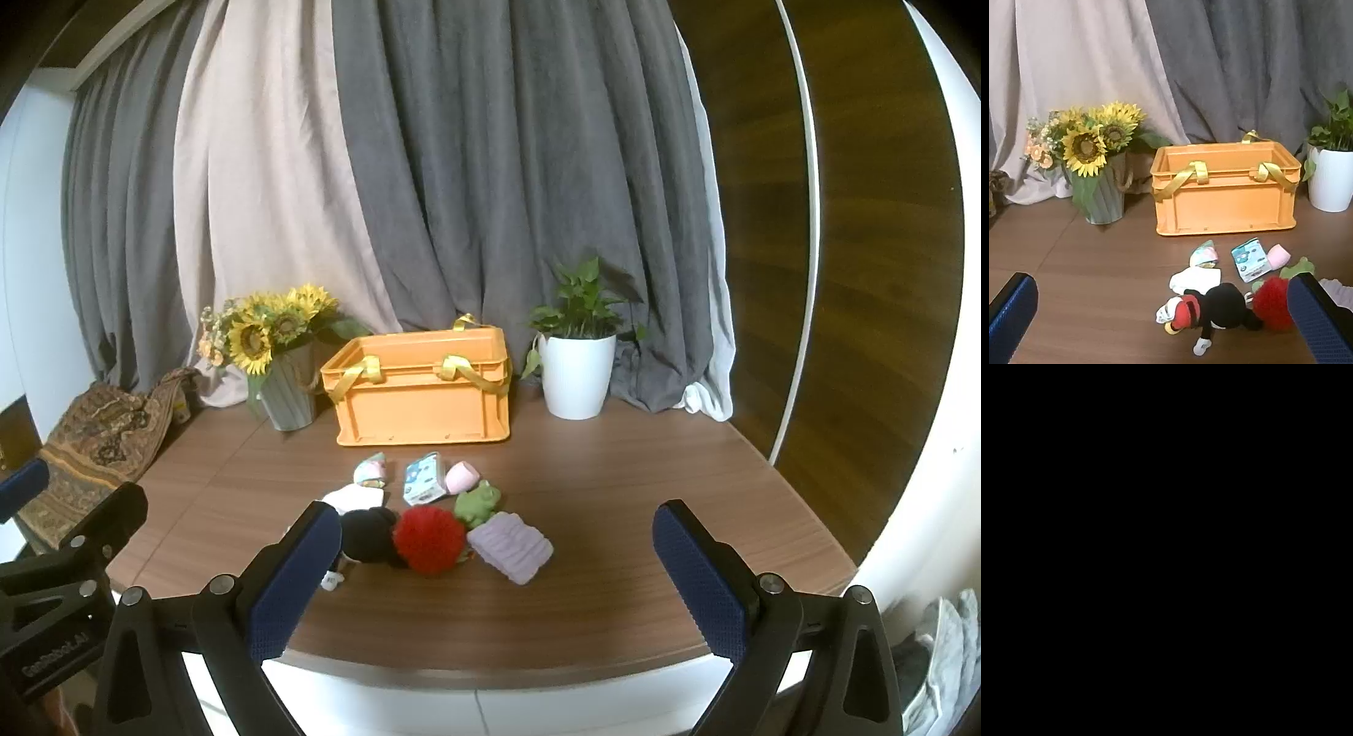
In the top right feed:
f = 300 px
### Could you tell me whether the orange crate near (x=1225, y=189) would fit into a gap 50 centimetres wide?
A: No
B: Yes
B

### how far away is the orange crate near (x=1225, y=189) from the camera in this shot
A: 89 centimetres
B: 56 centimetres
B

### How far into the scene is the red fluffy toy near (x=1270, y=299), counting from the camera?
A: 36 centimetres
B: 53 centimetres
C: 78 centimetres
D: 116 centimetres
A

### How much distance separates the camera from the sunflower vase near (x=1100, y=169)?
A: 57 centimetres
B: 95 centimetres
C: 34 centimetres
A

